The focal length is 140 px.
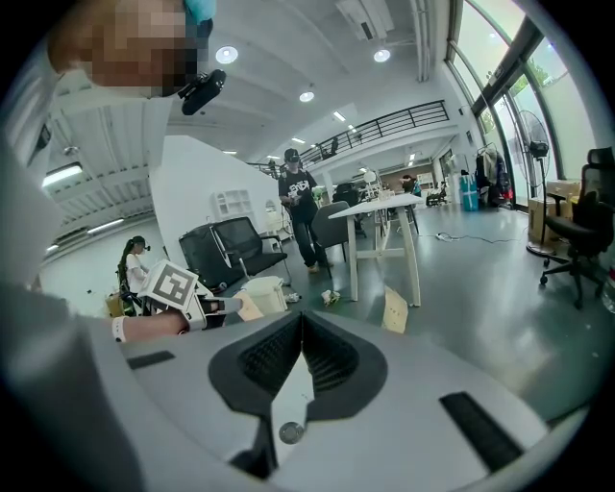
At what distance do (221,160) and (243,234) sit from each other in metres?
2.974

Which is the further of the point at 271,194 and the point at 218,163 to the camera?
the point at 271,194

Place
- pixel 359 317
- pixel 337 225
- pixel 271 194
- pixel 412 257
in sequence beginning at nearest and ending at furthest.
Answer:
1. pixel 412 257
2. pixel 359 317
3. pixel 337 225
4. pixel 271 194

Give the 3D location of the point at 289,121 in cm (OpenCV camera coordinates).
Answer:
(-77.4, -550.5, 543.5)

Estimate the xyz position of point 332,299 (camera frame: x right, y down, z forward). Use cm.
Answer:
(21.5, 48.2, 118.1)

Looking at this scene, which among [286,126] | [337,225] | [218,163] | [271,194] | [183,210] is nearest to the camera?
[337,225]

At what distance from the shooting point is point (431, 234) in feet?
6.348

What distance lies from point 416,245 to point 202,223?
12.610 feet

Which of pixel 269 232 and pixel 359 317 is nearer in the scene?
pixel 359 317

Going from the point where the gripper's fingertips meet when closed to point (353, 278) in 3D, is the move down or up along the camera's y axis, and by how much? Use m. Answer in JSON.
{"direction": "down", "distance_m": 0.220}

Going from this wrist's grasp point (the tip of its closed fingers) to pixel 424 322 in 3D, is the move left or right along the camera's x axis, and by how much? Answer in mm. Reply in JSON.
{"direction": "right", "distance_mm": 742}

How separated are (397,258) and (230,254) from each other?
192.4 cm

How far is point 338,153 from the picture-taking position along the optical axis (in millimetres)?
5169

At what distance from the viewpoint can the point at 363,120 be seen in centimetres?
452.5

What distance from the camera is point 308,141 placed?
6499 mm

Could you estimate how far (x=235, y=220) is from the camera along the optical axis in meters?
1.661

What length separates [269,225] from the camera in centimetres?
420.4

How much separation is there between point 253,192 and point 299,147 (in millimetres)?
4792

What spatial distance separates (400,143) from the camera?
12.242 feet

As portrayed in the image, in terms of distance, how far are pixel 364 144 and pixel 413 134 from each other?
66.79 inches

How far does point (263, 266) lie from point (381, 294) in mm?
1076

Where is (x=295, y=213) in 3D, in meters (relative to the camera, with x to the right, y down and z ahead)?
(-0.144, -0.369, 1.814)

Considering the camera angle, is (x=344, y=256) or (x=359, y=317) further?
(x=344, y=256)

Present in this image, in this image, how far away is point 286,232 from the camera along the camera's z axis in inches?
180.28

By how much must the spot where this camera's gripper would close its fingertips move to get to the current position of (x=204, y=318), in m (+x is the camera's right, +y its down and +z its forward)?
(-0.155, 0.067, 0.080)

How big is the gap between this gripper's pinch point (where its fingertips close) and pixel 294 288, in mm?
1572

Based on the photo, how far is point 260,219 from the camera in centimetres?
404.1
